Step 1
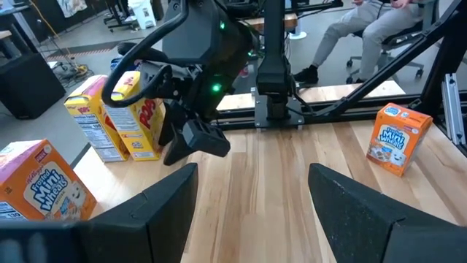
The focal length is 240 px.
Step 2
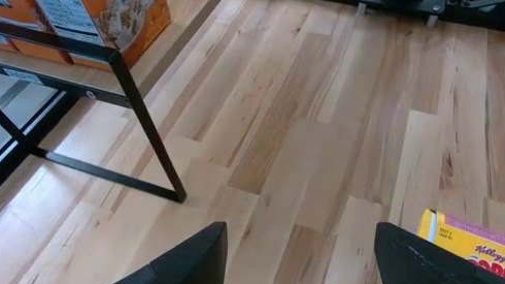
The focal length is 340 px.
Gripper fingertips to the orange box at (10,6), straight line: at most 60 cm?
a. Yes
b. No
a.
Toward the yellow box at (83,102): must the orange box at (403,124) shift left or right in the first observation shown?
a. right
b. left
b.
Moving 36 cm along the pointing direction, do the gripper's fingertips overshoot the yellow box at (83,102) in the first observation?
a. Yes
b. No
a.
